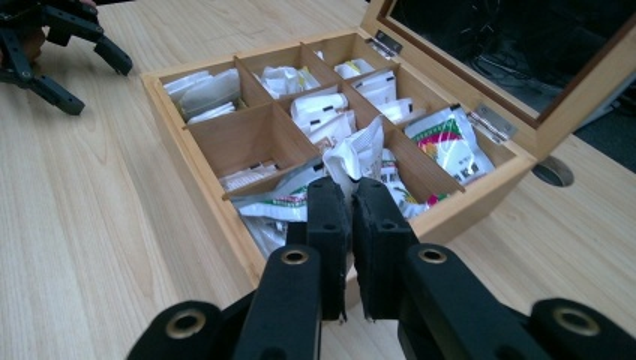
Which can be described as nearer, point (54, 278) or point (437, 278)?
point (437, 278)

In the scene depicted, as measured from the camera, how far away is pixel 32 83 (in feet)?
0.981

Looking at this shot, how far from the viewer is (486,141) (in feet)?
0.871

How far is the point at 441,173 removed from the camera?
0.751 ft

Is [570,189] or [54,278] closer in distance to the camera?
[54,278]

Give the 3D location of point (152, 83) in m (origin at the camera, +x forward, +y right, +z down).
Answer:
(0.257, -0.131, -0.077)

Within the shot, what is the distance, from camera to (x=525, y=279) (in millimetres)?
265

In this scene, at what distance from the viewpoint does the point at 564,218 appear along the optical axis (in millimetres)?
312

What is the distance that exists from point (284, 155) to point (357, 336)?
0.485ft

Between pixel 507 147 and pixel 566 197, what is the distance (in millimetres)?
136

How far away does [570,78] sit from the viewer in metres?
0.241

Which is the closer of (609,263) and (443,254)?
(443,254)

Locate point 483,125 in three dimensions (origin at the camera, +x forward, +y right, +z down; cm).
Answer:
(27.1, 13.9, -4.6)

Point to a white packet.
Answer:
(359, 153)

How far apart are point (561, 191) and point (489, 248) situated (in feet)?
0.411

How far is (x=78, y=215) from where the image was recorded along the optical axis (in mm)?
260

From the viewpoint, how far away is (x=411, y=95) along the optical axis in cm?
31.4

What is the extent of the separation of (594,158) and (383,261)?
43.0 cm
